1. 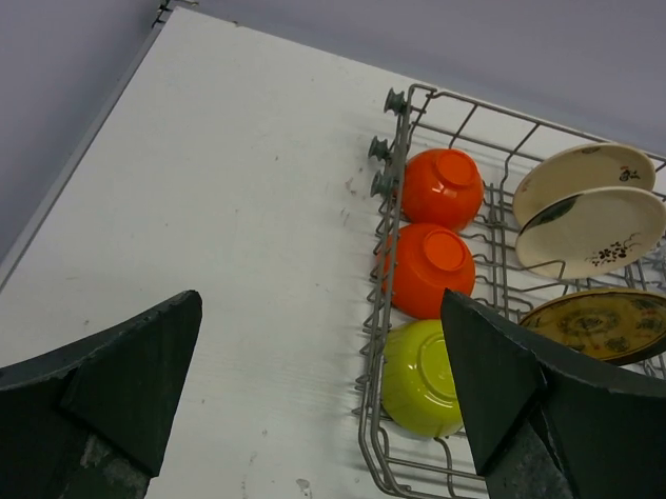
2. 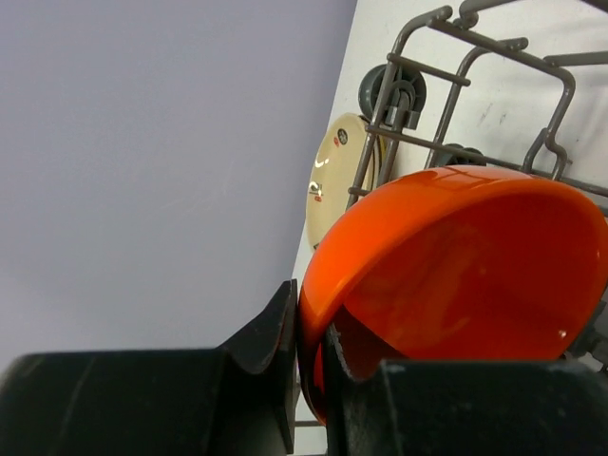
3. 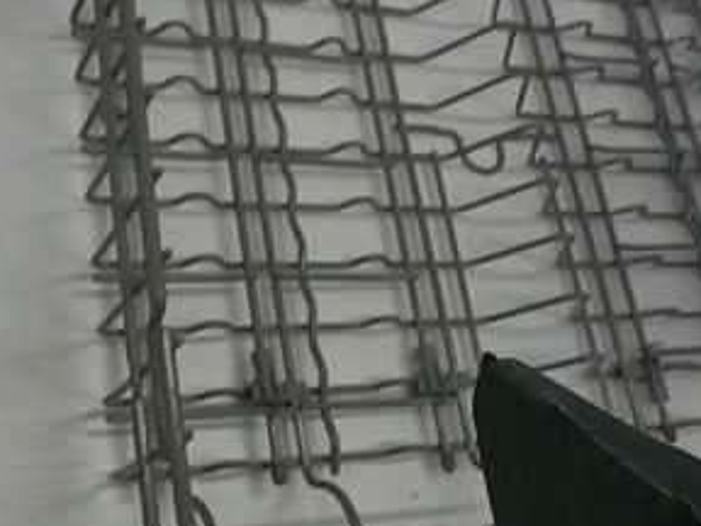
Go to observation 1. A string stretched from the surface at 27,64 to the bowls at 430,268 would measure 44.5 cm.
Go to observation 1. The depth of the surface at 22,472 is 6.9 cm.
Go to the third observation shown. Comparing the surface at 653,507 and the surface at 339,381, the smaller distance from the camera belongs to the surface at 653,507.
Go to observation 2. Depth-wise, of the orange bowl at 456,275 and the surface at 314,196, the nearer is the orange bowl at 456,275.
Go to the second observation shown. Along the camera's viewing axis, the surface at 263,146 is 54.1 cm out.
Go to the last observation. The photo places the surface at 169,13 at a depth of 44.3 cm.
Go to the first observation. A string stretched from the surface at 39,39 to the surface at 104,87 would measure 10.7 cm.
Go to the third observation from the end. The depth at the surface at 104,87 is 52.0 cm.
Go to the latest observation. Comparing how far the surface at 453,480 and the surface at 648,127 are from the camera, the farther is the surface at 648,127.
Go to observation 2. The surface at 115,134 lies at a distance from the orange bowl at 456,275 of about 48.3 cm.
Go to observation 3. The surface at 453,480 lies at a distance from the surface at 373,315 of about 8.2 cm.
